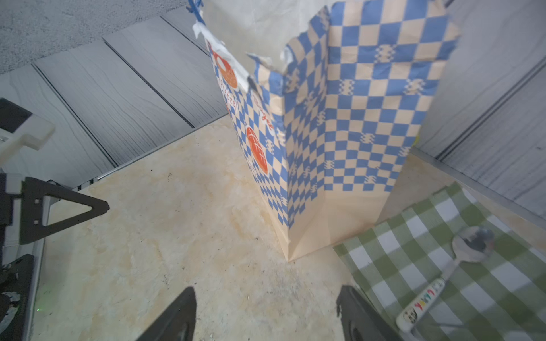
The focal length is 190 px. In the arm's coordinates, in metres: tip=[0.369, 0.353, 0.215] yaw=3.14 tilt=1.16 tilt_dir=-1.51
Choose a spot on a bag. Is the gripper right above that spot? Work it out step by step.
Bag: at (328, 102)
Where the gripper would land: (291, 327)
Offset right in the image ≈ 0.050 m
Offset up in the image ≈ 0.124 m
Image right, in the arm's axes = (cos(yaw), sin(yaw)) = (cos(3.14), sin(3.14)) = (-1.000, 0.002)
Image up, in the arm's axes = (-sin(yaw), cos(yaw)) = (-0.002, -1.000)
Move = offset right × image right + offset up × image up = 0.050 × (-1.000, 0.002) + 0.124 × (-0.002, -1.000) = (-0.050, -0.124) m
Target = tip + move = (0.369, 0.353) + (-0.050, -0.124) = (0.319, 0.229) m
Length of the move = √((-0.050)² + (-0.124)²) = 0.134 m
Lined up (within 0.02 m)? 0.134 ≥ 0.02, so no
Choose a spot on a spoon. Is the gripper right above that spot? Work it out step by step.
Spoon: at (473, 243)
Where the gripper would land: (291, 327)
Offset right in the image ≈ 0.242 m
Offset up in the image ≈ 0.080 m
Image right, in the arm's axes = (cos(yaw), sin(yaw)) = (cos(3.14), sin(3.14)) = (-1.000, 0.002)
Image up, in the arm's axes = (-sin(yaw), cos(yaw)) = (-0.002, -1.000)
Move = offset right × image right + offset up × image up = 0.242 × (-1.000, 0.002) + 0.080 × (-0.002, -1.000) = (-0.242, -0.080) m
Target = tip + move = (0.369, 0.353) + (-0.242, -0.080) = (0.127, 0.273) m
Length of the move = √((-0.242)² + (-0.080)²) = 0.255 m
Lined up (within 0.02 m)? 0.255 ≥ 0.02, so no
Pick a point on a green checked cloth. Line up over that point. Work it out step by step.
Green checked cloth: at (490, 304)
Where the gripper would land: (291, 327)
Offset right in the image ≈ 0.231 m
Offset up in the image ≈ 0.018 m
Image right, in the arm's axes = (cos(yaw), sin(yaw)) = (cos(3.14), sin(3.14)) = (-1.000, 0.002)
Image up, in the arm's axes = (-sin(yaw), cos(yaw)) = (-0.002, -1.000)
Move = offset right × image right + offset up × image up = 0.231 × (-1.000, 0.002) + 0.018 × (-0.002, -1.000) = (-0.231, -0.018) m
Target = tip + move = (0.369, 0.353) + (-0.231, -0.018) = (0.138, 0.335) m
Length of the move = √((-0.231)² + (-0.018)²) = 0.232 m
Lined up already (within 0.02 m)? 0.232 ≥ 0.02, so no
